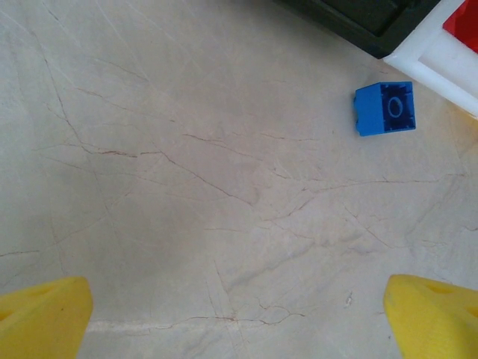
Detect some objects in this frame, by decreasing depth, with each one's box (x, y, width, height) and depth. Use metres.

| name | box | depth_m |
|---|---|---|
| blue toy block | [354, 82, 62, 54] | 0.181 |
| white plastic tray | [384, 0, 94, 118] | 0.176 |
| black plastic tray | [276, 0, 164, 58] | 0.161 |

